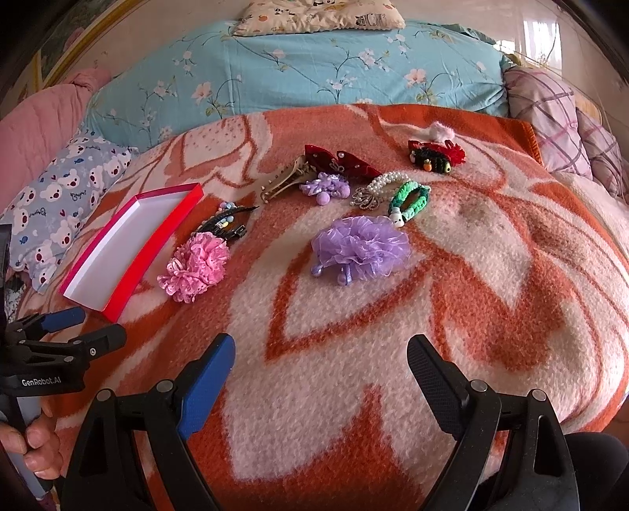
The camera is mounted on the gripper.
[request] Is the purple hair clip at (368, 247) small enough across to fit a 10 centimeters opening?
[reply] yes
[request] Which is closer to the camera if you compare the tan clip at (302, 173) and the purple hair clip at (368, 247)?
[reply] The purple hair clip is nearer.
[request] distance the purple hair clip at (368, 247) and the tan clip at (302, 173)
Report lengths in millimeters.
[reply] Approximately 221 millimeters.
